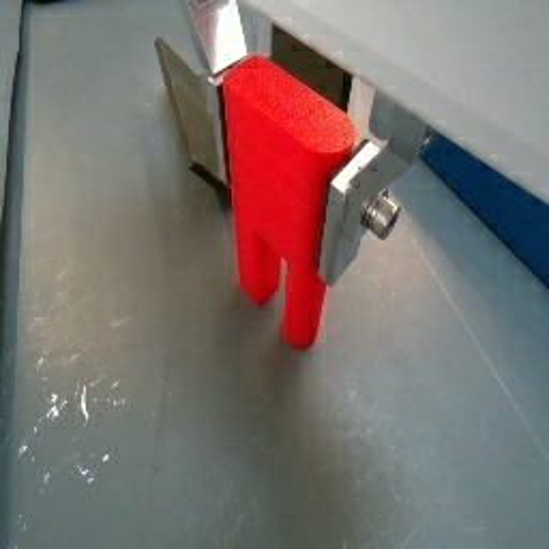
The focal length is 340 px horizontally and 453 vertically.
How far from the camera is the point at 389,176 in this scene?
107 millimetres

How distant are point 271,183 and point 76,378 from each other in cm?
13.2

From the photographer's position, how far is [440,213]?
231 mm

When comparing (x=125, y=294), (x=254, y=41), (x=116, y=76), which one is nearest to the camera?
(x=125, y=294)

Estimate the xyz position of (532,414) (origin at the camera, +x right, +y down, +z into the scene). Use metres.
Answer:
(0.136, 0.054, 0.170)

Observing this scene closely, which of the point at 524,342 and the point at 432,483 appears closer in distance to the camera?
the point at 432,483

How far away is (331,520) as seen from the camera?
0.488 feet

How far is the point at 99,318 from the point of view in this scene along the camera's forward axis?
19.3 centimetres

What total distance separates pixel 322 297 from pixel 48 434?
0.145 meters

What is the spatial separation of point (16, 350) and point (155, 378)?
3.17 inches

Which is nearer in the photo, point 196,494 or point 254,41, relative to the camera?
point 196,494

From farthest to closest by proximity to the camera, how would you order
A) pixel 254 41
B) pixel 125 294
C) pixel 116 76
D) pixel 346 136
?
pixel 254 41 > pixel 116 76 > pixel 125 294 > pixel 346 136

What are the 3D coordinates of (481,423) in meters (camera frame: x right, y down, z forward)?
(0.108, 0.057, 0.168)

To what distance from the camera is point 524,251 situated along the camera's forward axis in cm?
21.0

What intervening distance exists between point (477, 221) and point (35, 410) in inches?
11.03

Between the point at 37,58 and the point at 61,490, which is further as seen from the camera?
the point at 37,58

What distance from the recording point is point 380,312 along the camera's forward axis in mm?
196

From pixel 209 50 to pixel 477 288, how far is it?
0.183 metres

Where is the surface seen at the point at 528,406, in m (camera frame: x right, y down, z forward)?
(0.135, 0.051, 0.171)

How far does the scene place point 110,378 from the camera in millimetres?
177

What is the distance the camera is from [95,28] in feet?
1.119

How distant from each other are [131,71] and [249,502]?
11.53 inches

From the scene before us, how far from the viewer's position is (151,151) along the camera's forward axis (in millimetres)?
258
